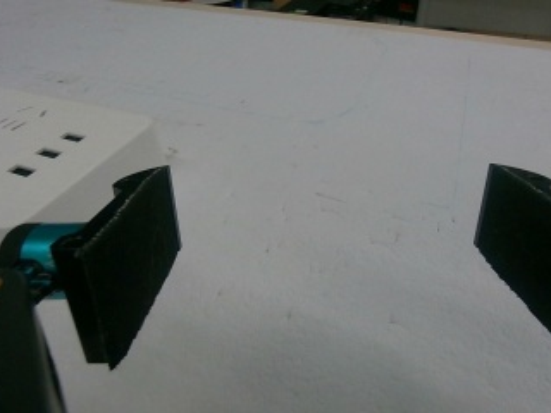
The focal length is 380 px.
i need the depth for point (x=355, y=92)

27.2 cm

i need the depth for point (x=166, y=291)

15.1 cm

i need the depth for point (x=240, y=143)

22.7 cm

i need the depth for point (x=74, y=198)

15.7 cm

i need the depth for point (x=102, y=171)

16.7 cm

i need the depth for point (x=248, y=38)

36.7 cm

Tell me the distance from the viewpoint to point (x=267, y=160).

21.3 cm

